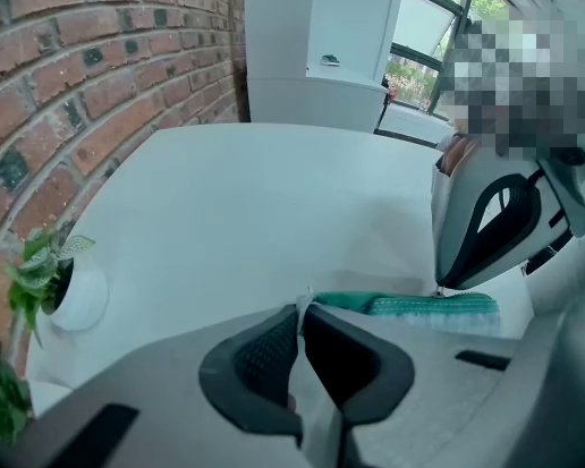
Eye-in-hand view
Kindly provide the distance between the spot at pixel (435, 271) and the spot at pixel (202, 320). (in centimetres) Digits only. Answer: 17.3
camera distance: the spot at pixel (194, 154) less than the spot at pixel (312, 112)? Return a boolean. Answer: True
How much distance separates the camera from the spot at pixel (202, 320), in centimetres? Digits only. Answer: 10.6
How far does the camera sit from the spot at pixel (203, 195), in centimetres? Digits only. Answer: 16.9
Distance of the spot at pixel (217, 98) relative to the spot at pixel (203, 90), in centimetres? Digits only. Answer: 10.1
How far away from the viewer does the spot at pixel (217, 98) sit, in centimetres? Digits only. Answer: 47.9
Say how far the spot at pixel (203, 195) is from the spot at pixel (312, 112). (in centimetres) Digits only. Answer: 71.4
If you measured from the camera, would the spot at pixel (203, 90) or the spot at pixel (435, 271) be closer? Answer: spot at pixel (435, 271)
